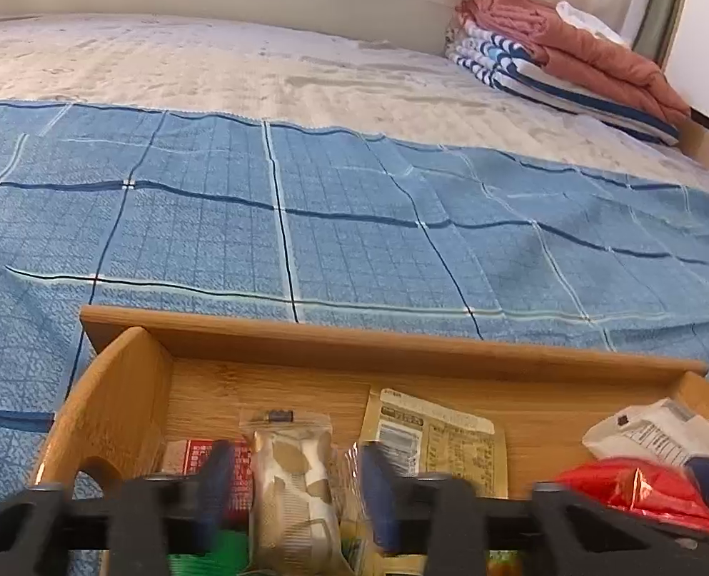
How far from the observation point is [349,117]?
648 millimetres

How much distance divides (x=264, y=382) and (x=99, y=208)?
0.187 meters

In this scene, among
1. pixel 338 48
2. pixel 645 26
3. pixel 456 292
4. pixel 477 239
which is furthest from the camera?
pixel 645 26

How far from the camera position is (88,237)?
29.1cm

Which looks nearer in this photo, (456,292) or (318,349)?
(318,349)

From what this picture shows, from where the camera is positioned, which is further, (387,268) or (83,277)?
(387,268)

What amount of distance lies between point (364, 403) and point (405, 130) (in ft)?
1.646

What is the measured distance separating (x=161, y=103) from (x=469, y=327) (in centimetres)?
44.2

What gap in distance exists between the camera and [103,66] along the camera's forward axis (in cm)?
67.0

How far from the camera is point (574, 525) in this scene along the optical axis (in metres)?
0.084

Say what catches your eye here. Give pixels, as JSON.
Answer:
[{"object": "clear-wrapped beige snack bar", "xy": [293, 502]}]

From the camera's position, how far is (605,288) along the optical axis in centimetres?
40.2

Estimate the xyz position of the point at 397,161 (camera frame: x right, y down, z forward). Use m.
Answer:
(0.042, -0.122, 0.508)

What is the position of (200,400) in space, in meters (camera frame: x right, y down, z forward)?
(-0.062, 0.045, 0.207)

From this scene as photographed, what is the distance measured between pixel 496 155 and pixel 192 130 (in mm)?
347

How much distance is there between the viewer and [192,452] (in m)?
0.178

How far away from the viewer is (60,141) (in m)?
0.399

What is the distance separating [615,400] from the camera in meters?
0.271
